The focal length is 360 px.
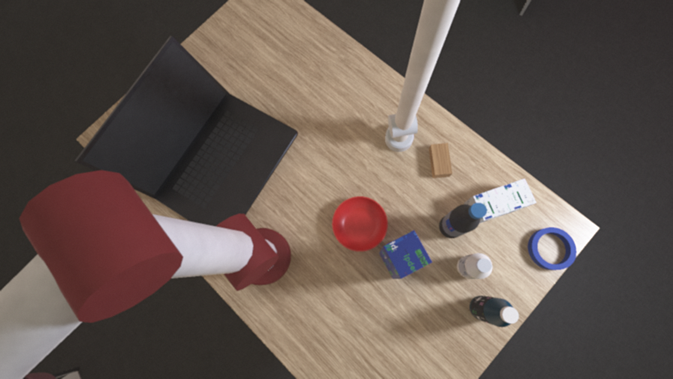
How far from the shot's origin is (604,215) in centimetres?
169.4

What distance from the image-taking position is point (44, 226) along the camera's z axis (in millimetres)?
344

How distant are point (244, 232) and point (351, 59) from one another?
613 mm

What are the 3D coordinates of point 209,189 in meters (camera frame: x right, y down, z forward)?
(-0.343, -0.001, 0.978)

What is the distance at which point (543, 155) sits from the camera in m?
1.781

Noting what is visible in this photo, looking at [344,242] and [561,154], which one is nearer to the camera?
[344,242]

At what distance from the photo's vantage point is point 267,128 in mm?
1009

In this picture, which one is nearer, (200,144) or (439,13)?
(439,13)

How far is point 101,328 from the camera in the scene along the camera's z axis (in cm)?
173.7

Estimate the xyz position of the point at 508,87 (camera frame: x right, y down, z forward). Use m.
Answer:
(0.890, -0.526, 1.878)

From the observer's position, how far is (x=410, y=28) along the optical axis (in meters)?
2.000

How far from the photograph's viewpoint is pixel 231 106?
103.3cm

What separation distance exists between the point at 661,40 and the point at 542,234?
1.776 metres

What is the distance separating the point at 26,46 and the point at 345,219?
7.916 feet

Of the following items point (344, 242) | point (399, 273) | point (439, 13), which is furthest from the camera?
point (344, 242)

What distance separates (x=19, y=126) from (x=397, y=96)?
2193 mm

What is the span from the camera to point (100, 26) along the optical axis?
2.154 metres

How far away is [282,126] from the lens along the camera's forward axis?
3.304 feet

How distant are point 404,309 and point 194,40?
98.3 cm

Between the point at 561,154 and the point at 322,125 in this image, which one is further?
the point at 561,154

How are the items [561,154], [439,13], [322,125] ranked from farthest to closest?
1. [561,154]
2. [322,125]
3. [439,13]

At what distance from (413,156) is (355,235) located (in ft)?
0.865

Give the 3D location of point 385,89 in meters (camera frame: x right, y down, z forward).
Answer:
(0.139, -0.283, 1.025)
